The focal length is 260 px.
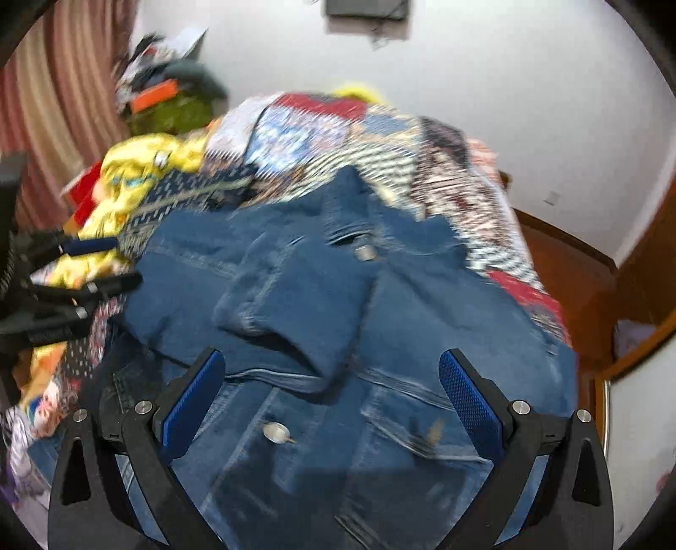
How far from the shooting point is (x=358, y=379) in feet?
0.670

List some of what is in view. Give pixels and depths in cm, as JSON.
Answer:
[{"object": "blue denim jacket", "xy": [421, 320], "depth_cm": 24.2}]

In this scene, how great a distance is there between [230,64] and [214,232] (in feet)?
5.102

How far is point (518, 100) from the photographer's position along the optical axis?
797mm

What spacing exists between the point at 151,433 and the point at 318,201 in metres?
0.289

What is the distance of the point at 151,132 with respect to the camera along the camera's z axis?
1.103 m

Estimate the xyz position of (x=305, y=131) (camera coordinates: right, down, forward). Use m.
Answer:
(-0.057, -0.342, 0.533)

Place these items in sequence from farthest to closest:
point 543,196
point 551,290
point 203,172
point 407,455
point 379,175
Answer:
point 543,196 → point 551,290 → point 203,172 → point 379,175 → point 407,455

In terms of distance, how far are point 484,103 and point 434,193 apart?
1027mm

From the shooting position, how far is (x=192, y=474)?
4.86 inches

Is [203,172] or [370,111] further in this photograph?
[370,111]

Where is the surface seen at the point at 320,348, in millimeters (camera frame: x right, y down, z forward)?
(-7, 51, 189)

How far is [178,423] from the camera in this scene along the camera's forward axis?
6.2 centimetres

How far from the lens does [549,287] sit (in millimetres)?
960

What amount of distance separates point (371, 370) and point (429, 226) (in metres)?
0.201

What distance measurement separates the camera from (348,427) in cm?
17.6

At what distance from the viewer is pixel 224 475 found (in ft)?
0.422

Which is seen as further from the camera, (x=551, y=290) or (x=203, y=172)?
(x=551, y=290)
